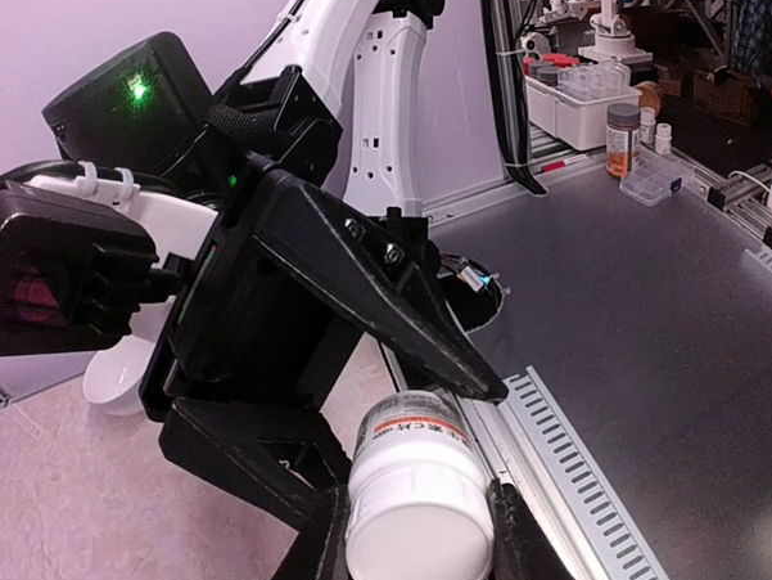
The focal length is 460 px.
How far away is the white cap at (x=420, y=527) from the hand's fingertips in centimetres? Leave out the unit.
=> 2.4
